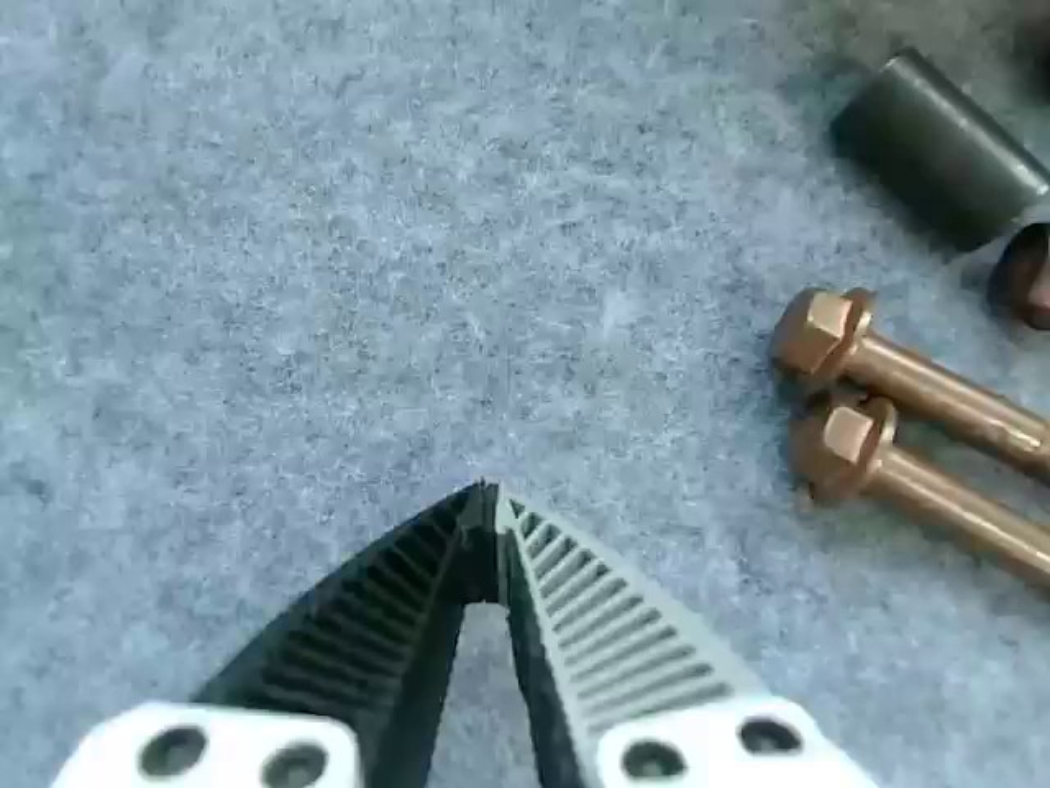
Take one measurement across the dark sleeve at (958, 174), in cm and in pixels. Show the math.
Real size ≈ 3.4 cm
Edges: (859, 87), (1015, 225)
Apparent size = √((1015 - 859)² + (225 - 87)²) = 208 px
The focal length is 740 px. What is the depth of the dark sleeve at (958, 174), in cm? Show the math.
Distance = focal length × real size / apparent size = 740 × 3.4 / 208 = 12.1 cm
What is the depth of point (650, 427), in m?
0.136
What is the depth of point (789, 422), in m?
0.135
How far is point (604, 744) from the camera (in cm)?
7.2
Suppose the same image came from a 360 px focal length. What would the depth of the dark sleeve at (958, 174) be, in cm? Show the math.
Distance = focal length × real size / apparent size = 360 × 3.4 / 208 = 5.9 cm
